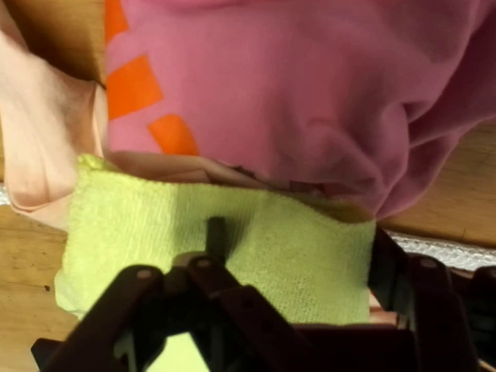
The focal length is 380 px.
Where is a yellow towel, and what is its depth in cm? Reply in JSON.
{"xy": [139, 217], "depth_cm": 15.6}
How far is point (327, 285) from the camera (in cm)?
14.9
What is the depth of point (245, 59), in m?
0.119
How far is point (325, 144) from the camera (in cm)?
13.0
